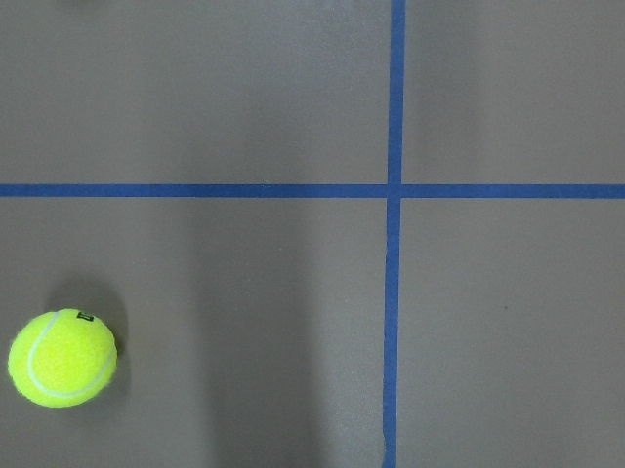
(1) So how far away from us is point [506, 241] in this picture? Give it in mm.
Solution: roughly 322mm
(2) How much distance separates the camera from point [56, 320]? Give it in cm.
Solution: roughly 30.5cm
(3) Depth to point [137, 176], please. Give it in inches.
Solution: roughly 13.4in
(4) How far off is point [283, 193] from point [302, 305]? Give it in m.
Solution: roughly 0.085m
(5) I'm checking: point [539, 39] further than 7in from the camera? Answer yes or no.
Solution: yes
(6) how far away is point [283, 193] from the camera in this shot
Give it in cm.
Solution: roughly 33.3cm
